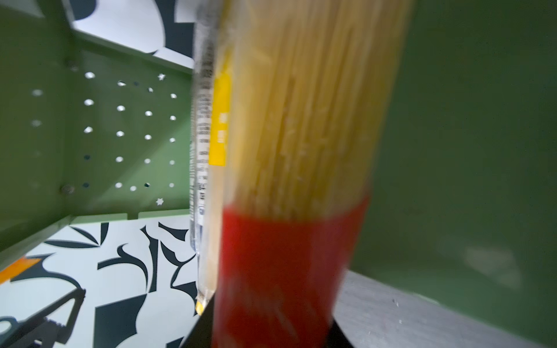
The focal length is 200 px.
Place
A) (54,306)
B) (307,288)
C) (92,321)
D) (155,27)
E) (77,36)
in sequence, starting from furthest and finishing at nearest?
(92,321) > (54,306) > (155,27) > (77,36) > (307,288)

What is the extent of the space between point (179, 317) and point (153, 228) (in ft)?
1.043

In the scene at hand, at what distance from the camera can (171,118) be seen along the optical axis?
0.262m

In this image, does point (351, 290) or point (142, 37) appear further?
point (142, 37)

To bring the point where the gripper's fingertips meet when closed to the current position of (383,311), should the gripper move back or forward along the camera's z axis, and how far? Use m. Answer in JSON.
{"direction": "forward", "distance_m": 0.103}

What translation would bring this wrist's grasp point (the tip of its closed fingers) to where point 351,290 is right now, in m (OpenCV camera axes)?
(0.099, 0.074, 0.131)

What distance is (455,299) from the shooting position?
0.154 metres

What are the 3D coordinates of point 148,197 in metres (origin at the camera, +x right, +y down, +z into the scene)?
(-0.151, 0.026, 0.249)

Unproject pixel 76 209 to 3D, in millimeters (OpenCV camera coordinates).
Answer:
(-207, 34, 212)

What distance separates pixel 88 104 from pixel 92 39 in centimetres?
6.9

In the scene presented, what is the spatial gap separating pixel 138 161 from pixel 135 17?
19.4cm

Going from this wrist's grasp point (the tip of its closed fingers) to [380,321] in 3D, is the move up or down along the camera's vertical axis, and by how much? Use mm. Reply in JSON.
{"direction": "down", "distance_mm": 89}

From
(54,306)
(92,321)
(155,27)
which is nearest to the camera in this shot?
(155,27)

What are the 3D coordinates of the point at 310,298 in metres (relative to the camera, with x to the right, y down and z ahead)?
(0.017, 0.044, 0.075)

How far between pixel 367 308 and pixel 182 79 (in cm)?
34.3

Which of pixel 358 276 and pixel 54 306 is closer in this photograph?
pixel 358 276

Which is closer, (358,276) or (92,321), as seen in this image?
(358,276)

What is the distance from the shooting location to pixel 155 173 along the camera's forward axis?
25.5 cm

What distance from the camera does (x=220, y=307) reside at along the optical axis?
72mm

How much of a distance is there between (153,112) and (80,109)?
0.070 metres

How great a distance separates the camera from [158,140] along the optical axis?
256mm

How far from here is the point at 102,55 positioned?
0.723 feet

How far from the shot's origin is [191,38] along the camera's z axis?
1.008ft

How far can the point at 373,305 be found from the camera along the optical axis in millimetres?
204

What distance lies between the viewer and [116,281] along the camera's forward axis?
2.050 feet

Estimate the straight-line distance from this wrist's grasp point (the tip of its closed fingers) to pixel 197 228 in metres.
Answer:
0.131

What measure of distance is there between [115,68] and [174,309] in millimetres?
760
